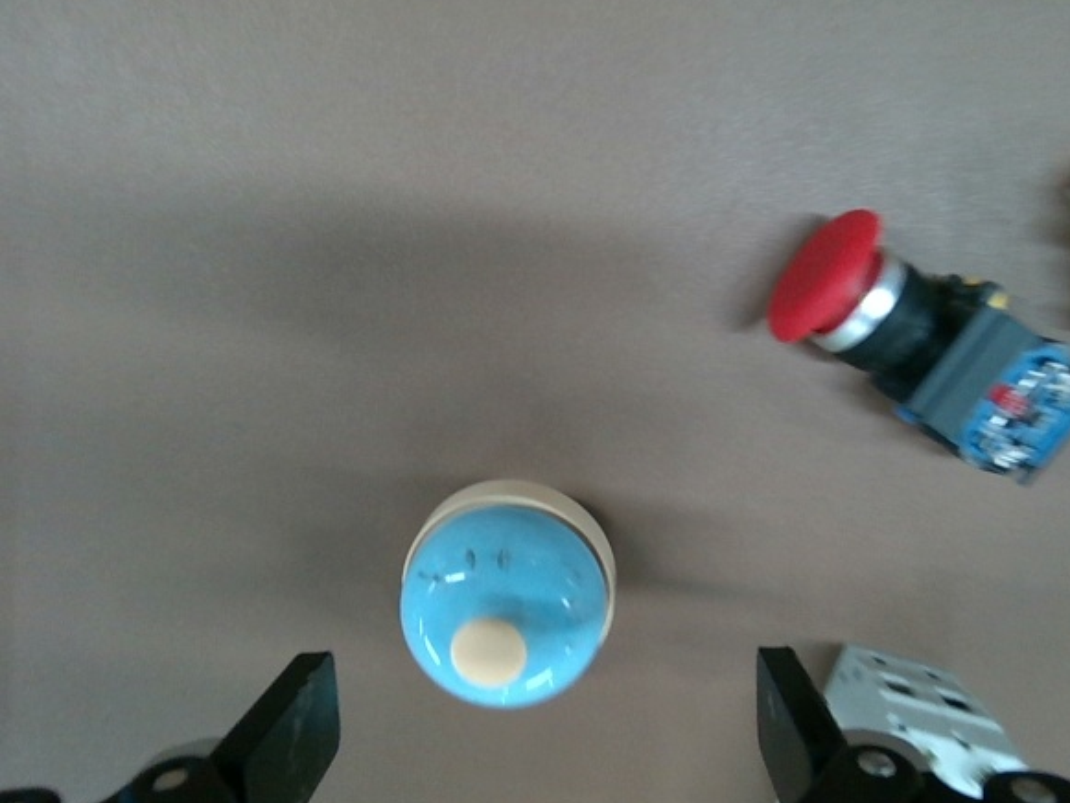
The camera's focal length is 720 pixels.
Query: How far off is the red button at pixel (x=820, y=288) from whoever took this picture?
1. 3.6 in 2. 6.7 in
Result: 2. 6.7 in
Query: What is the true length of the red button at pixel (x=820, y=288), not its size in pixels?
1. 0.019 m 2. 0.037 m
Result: 2. 0.037 m
